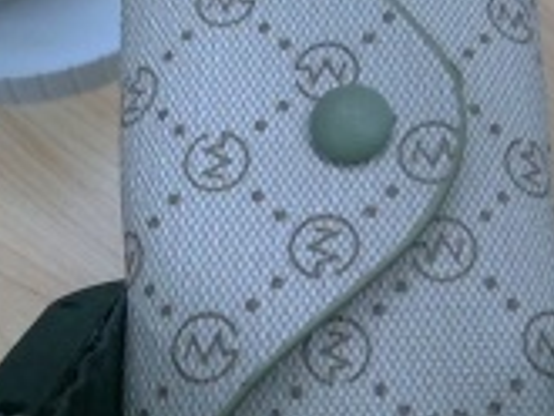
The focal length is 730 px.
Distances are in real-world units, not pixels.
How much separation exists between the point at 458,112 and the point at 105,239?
0.17 metres

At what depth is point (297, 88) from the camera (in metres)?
0.09

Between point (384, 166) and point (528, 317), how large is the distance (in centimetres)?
2.4

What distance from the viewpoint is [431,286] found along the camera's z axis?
84 millimetres

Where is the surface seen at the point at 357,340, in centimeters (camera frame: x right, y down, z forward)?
(0.9, 1.5, 8.2)

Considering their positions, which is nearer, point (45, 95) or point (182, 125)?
point (182, 125)

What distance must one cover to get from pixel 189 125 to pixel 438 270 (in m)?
0.03

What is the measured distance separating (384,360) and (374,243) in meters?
0.01

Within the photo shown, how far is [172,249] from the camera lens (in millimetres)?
85

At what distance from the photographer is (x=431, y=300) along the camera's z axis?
8.3 centimetres

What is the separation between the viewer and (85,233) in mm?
233

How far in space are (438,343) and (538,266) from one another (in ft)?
0.05

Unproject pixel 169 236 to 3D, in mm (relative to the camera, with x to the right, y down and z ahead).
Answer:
(-13, 3, 86)

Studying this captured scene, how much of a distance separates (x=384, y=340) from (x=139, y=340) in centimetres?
2.9

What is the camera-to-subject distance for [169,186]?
88 mm

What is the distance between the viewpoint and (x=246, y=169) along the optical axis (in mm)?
87

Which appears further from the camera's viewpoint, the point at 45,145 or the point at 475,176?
the point at 45,145

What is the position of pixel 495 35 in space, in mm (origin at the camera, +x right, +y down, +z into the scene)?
(28, -22, 95)

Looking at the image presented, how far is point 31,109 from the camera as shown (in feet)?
0.81

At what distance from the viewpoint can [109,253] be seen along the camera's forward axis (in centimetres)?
23.2

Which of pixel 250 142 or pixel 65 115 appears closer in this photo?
pixel 250 142
